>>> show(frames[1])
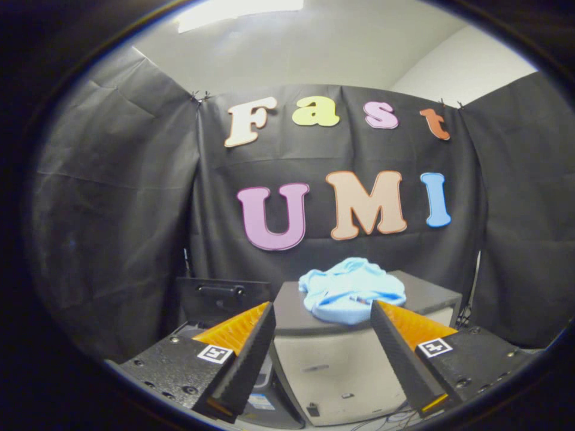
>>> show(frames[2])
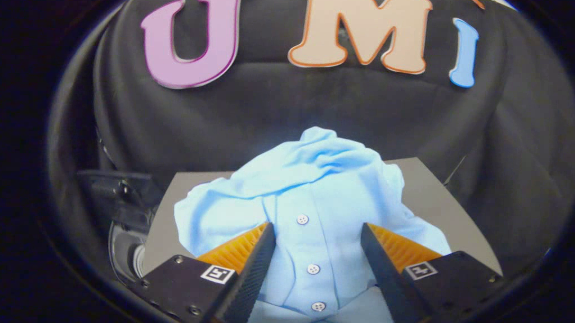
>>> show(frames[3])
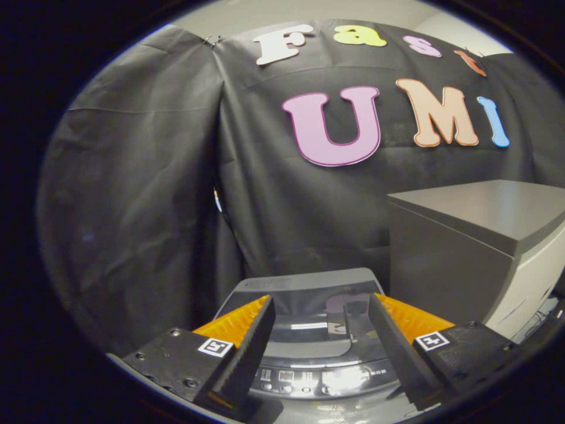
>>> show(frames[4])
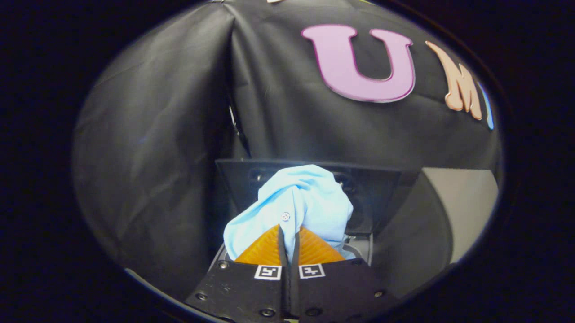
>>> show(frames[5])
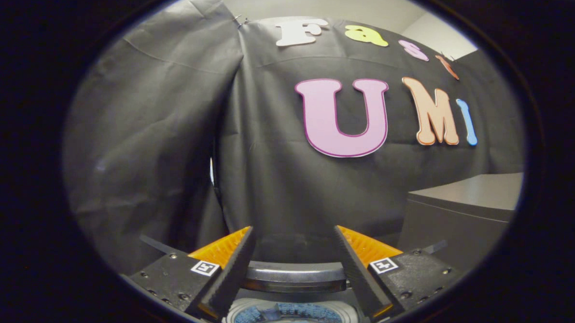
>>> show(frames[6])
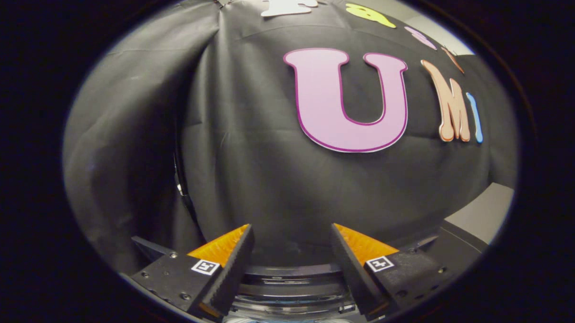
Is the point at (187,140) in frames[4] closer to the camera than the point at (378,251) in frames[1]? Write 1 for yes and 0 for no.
1

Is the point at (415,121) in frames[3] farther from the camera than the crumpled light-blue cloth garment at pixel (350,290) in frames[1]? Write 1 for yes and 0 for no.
1

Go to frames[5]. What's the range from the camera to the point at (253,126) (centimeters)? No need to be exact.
About 47cm.

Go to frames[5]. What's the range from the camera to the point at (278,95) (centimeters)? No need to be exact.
About 48cm.

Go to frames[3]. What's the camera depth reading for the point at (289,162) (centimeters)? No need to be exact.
About 58cm.

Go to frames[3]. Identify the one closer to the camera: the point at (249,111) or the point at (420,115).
The point at (420,115).

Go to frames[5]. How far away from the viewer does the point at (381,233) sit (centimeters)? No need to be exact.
About 41cm.

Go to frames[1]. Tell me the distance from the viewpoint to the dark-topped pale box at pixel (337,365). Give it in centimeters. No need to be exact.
About 24cm.

